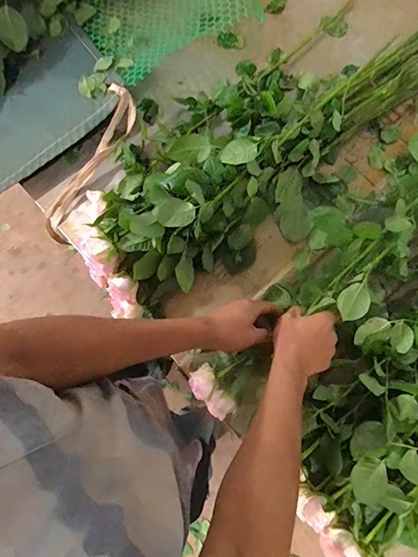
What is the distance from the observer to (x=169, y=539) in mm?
322

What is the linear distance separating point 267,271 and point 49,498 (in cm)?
45.7

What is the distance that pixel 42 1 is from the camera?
27.40 inches

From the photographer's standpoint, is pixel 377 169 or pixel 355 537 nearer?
pixel 355 537

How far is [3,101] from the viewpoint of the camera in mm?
678

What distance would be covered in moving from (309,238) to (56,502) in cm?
51.5

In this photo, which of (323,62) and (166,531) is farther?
(323,62)

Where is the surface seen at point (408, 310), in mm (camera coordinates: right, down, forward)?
(318, 51, 595)

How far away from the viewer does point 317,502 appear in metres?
0.511

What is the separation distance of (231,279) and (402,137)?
0.387 m

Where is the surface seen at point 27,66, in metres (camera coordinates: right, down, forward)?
(-0.338, -0.395, 0.697)

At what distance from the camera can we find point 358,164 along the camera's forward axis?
2.126ft

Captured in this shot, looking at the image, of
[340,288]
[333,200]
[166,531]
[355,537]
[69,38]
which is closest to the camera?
[166,531]

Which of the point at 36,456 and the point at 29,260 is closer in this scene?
the point at 36,456

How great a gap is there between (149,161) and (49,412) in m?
0.468

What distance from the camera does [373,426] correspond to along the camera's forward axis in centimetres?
52.5

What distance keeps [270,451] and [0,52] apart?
789 mm

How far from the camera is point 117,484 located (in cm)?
31.8

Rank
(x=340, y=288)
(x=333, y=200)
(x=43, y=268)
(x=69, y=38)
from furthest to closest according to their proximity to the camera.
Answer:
(x=43, y=268), (x=69, y=38), (x=333, y=200), (x=340, y=288)

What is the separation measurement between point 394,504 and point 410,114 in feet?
1.998

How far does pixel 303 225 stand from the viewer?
63.8 cm

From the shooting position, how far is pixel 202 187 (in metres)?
0.558

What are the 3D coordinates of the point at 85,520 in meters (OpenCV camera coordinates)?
(-0.087, 0.169, 0.262)
